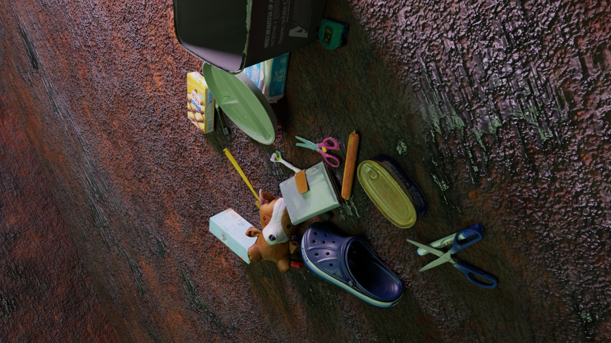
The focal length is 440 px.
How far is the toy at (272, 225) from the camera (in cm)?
105.4
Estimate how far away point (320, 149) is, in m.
0.934
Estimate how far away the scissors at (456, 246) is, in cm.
78.5
